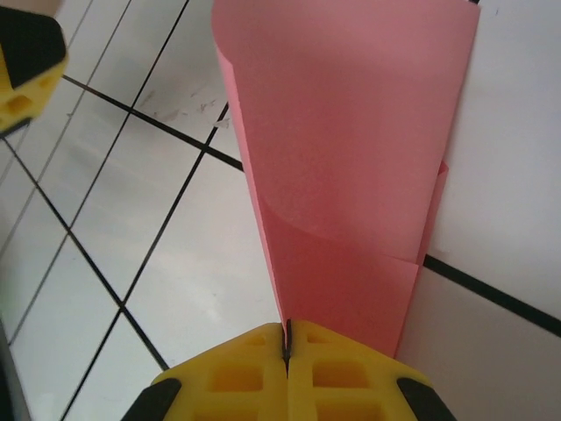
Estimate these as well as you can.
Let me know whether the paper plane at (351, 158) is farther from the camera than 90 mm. yep
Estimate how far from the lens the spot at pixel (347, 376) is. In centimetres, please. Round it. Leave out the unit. 7
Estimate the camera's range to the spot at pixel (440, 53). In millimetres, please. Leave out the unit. 123
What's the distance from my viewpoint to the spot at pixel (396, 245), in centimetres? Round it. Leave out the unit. 11
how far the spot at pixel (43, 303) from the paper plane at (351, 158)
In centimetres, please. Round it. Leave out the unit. 25
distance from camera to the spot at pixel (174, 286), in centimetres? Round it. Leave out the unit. 17
